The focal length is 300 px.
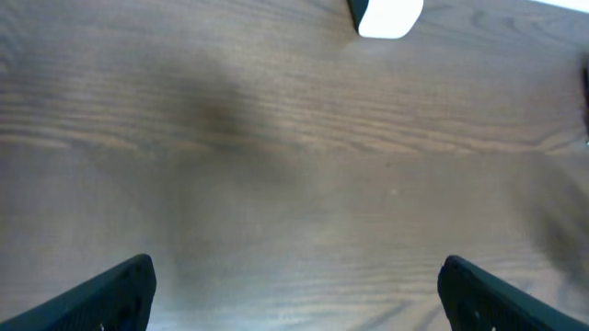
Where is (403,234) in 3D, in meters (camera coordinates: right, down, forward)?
(0.128, 0.082, 0.358)

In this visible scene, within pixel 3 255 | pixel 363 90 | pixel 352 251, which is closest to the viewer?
pixel 3 255

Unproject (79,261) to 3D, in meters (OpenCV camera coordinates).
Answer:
(-0.188, 0.083, 0.256)

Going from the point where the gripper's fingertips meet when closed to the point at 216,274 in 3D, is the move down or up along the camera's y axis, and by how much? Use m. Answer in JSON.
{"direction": "down", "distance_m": 0.070}

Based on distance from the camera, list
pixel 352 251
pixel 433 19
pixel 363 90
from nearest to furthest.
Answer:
1. pixel 352 251
2. pixel 363 90
3. pixel 433 19

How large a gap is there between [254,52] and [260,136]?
0.116m

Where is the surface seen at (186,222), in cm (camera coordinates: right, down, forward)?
(-10.8, 5.5, 29.2)

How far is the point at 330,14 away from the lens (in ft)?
1.445

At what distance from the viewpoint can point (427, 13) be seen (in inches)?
19.95

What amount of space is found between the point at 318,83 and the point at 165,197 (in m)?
0.233

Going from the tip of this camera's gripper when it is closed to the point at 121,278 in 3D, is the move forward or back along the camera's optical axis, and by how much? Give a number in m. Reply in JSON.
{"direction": "back", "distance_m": 0.018}

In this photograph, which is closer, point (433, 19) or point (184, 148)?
point (184, 148)

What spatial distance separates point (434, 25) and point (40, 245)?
0.602 meters

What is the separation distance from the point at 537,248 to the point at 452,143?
0.611 ft

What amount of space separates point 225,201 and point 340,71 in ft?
0.779

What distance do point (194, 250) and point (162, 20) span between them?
0.891 feet

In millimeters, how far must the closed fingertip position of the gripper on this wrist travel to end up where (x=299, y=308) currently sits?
229

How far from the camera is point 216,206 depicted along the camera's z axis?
0.305 m

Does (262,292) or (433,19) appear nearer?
(262,292)

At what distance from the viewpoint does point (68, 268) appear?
25.2cm

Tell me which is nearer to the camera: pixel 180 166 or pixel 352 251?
pixel 180 166

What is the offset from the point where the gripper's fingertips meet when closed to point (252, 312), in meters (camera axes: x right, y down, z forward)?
(-0.041, 0.105, 0.188)

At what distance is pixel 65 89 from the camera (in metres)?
0.298

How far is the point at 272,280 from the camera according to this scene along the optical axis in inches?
11.74

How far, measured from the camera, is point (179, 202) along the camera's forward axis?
0.970ft

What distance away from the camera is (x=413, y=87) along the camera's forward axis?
0.440 meters

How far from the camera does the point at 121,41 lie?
0.331 m
